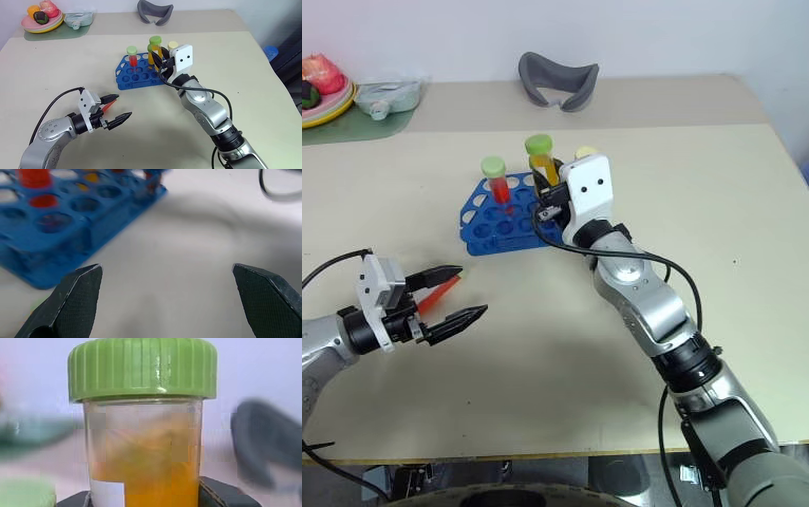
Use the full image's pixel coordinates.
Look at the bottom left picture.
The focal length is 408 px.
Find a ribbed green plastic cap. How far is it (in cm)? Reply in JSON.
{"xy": [142, 367], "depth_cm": 7.8}
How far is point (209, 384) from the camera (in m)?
0.09
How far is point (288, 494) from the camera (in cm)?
42.5
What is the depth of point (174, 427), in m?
0.08
